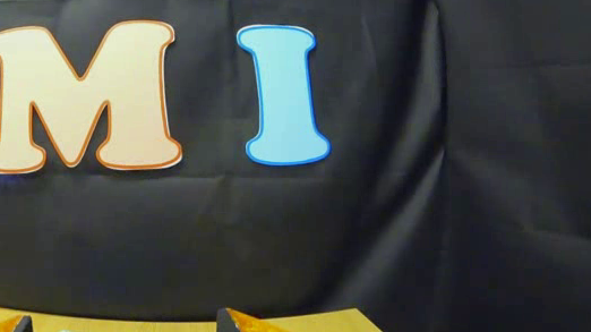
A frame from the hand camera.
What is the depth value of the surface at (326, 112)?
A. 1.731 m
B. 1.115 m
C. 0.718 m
C.
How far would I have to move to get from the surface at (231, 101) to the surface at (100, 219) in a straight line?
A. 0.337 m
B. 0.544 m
A.
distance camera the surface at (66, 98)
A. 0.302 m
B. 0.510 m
B.
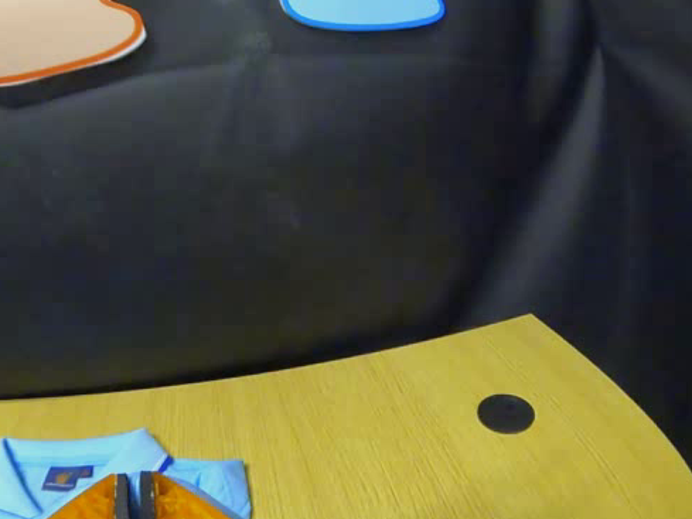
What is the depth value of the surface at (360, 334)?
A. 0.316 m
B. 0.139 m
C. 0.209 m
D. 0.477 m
D.
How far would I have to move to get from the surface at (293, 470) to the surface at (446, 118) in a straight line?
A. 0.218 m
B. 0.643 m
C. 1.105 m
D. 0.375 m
D.
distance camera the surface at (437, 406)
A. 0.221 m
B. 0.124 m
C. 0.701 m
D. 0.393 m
D.
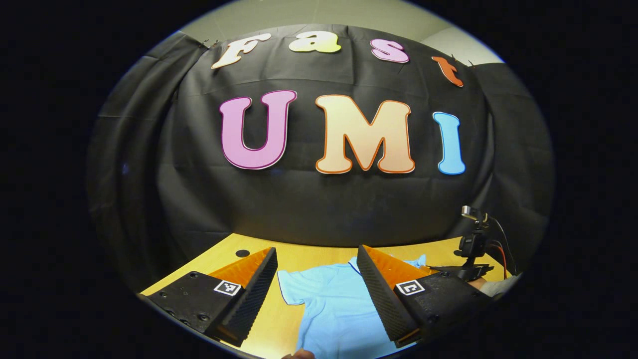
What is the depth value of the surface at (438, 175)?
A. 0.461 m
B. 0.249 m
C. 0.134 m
A.
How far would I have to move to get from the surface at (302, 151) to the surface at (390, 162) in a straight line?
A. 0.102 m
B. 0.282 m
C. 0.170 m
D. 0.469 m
B.
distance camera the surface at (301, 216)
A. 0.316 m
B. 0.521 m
B.
